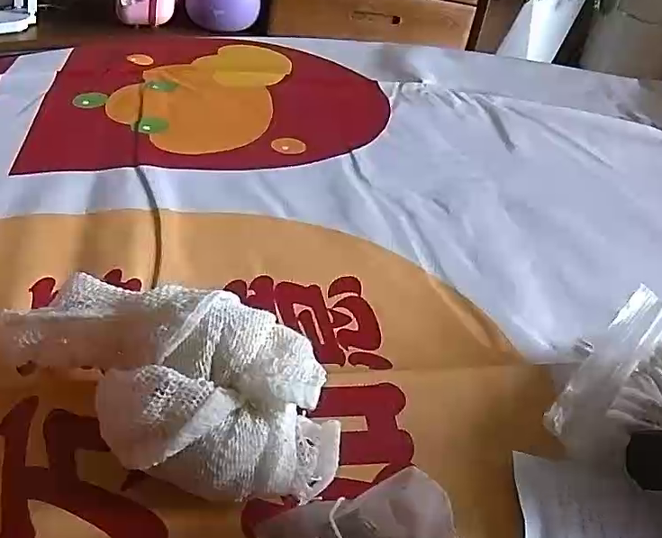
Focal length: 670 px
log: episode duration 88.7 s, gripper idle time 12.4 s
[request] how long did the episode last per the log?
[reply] 88.7 s
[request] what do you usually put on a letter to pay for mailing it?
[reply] a postage stamp
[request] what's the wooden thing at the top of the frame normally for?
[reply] storing things
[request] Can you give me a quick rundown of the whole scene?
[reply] A bundled white gauze cloth lies on a printed cloth in white, orange and dark red, with large red Chinese characters. Clear plastic and a sheet of paper are at the right, and a translucent pouch-like item is at the bottom. Pink and purple objects and a wooden drawer are in the background.
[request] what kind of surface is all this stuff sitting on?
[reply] It's all on a wrinkled printed fabric sheet spread out flat.
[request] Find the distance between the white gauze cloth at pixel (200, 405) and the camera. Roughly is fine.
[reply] 15 cm
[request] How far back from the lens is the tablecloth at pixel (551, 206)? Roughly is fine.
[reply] 36 cm
